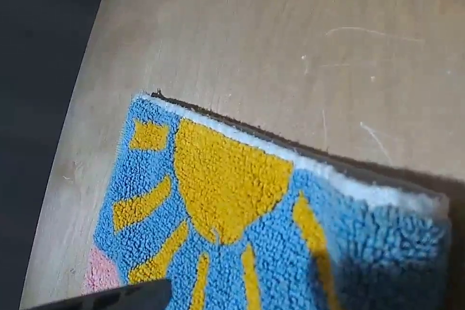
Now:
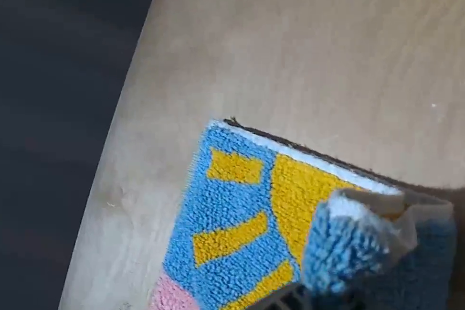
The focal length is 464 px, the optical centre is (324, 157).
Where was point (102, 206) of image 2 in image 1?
[60, 179]
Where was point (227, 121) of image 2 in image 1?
[150, 91]
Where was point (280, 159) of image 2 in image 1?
[183, 123]
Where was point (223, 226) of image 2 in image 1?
[139, 193]
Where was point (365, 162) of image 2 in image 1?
[249, 118]
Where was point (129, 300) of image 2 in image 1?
[73, 267]
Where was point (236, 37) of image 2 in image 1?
[166, 9]
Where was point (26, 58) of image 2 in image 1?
[5, 43]
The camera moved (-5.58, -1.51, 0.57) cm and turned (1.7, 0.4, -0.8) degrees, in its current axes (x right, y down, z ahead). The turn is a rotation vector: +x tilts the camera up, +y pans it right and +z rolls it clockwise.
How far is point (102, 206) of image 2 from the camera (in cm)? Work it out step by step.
Match in image 1: (60, 179)
Lens distortion: too large to triangulate
Depth ≈ 46.7 cm
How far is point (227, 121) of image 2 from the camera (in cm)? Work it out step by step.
Match in image 1: (150, 91)
Lens distortion: small
With the camera's turn undone = (150, 91) rotated by (-1.7, -0.4, 0.8) degrees = (148, 102)
Parallax in x = 148 - 227 = -79 px
Pixels from centre = 148 - 324 = -176 px
Depth = (focal length · move right - pixels from centre · move ahead) / parallax = (464 · (-5.58) - (-176) · 0.57) / (-79) = (-2589.12 - (-100.32)) / (-79) = -2488.8 / (-79) = 31.5 cm
